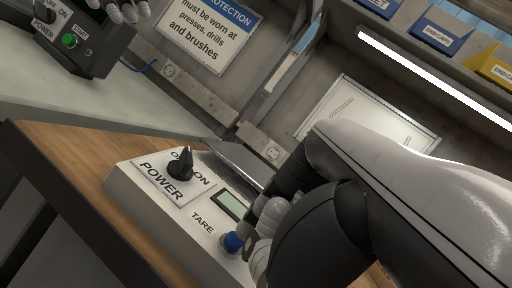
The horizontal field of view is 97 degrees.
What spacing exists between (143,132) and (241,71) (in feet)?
2.04

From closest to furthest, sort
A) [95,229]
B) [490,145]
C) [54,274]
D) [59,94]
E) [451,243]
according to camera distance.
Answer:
[451,243], [95,229], [54,274], [59,94], [490,145]

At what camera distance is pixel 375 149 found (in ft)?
0.33

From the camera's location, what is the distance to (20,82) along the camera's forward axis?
314mm

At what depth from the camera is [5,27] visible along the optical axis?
450mm

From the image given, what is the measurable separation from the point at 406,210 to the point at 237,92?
0.99 meters

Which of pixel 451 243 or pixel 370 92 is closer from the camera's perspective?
pixel 451 243

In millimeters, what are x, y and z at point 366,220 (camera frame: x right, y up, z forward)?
(43, -30, 89)

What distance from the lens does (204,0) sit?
107.4cm

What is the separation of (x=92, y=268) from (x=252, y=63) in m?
0.93

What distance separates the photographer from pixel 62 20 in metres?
0.47

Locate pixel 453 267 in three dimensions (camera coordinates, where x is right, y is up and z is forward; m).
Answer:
(0.052, -0.032, 0.059)

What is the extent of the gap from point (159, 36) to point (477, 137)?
1.42 m

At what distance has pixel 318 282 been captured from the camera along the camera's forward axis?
0.10 meters

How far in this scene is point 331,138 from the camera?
0.437 ft

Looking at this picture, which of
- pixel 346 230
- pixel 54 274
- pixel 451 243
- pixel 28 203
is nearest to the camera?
pixel 451 243

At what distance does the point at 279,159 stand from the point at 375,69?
0.54m

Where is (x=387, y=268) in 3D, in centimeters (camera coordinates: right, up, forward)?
(4.6, -4.4, 8.0)

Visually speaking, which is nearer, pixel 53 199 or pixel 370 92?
pixel 53 199

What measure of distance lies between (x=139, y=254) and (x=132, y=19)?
389 millimetres

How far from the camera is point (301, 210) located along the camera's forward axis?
10.6cm

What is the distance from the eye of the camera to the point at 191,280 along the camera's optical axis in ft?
0.71

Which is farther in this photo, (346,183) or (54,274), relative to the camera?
(54,274)
